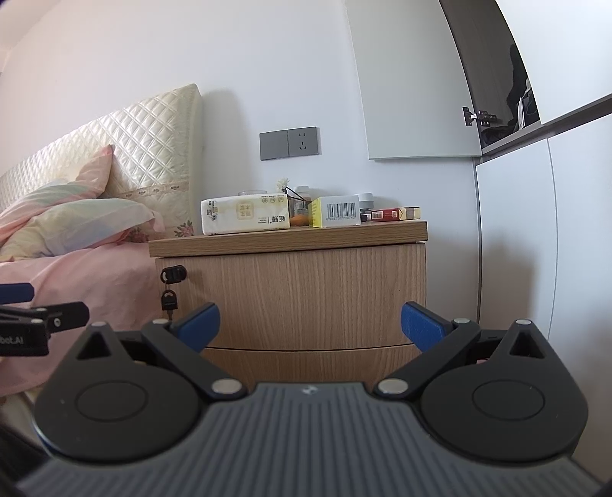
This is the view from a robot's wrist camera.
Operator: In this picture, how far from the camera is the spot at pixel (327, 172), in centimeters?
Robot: Looks like 77.4 centimeters.
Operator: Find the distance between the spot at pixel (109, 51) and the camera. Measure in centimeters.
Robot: The depth is 82.7 centimeters.
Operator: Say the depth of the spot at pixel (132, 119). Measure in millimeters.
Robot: Roughly 706 millimeters from the viewpoint.
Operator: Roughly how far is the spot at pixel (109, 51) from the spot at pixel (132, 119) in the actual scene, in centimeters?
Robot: That's roughly 60.2 centimeters.
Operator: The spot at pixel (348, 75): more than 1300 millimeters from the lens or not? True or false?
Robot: false
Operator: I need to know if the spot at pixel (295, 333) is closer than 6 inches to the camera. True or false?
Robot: false
